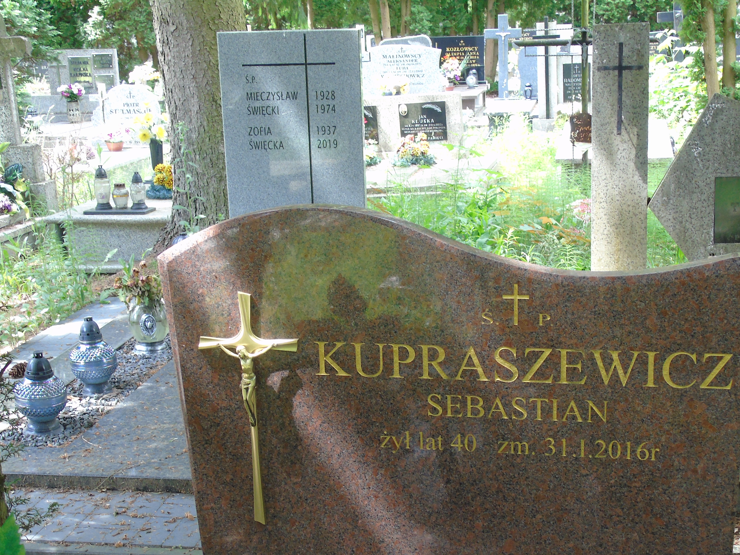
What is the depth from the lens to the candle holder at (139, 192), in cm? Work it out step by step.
Edge pixels: (135, 171), (142, 212)
True span across the line of sight ≈ 24.4 cm
Span in the image = √((142 - 135)² + (212 - 171)²) = 42 px
Focal length ≈ 1190 px
Depth = focal length · true span / span in the image = 1190 · 24.4 / 42 = 691.3 cm
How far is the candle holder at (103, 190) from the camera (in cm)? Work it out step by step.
Edge pixels: (100, 165), (103, 210)
True span across the line of sight ≈ 27.2 cm
Span in the image = √((103 - 100)² + (210 - 165)²) = 45 px
Depth = focal length · true span / span in the image = 1190 · 27.2 / 45 = 719.3 cm
